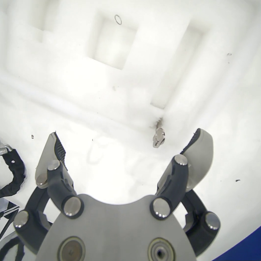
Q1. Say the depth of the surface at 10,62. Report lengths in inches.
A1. 5.3 inches

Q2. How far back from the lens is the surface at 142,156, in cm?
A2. 20.7 centimeters

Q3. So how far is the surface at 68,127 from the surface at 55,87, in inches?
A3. 3.2 inches

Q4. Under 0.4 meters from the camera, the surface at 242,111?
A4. yes

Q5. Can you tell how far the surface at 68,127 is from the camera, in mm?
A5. 203 millimeters

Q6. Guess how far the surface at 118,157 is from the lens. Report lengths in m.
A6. 0.214 meters

